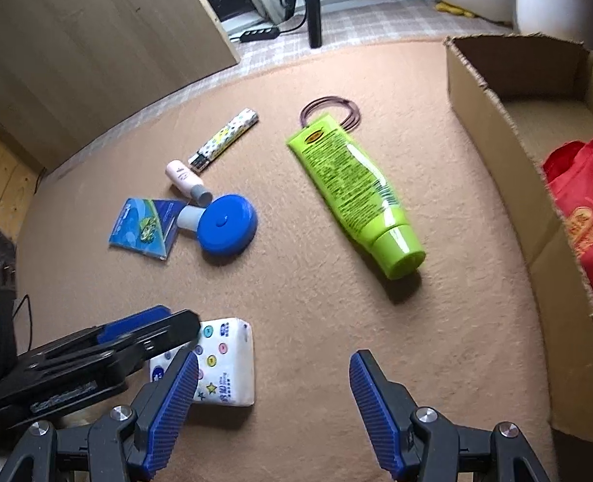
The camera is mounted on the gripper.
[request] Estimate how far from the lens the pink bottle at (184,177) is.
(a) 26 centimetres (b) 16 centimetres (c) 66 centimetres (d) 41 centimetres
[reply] (a)
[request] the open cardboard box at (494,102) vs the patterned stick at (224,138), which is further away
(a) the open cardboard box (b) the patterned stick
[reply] (b)
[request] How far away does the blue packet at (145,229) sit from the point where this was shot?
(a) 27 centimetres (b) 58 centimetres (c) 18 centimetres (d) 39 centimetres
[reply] (a)
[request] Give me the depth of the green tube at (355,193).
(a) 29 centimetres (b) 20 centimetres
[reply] (b)
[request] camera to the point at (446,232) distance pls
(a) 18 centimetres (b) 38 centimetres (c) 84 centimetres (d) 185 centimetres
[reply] (a)
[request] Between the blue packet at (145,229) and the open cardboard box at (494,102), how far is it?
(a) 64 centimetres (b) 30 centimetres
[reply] (b)
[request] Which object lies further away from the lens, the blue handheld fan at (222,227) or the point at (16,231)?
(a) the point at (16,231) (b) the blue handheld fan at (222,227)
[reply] (a)
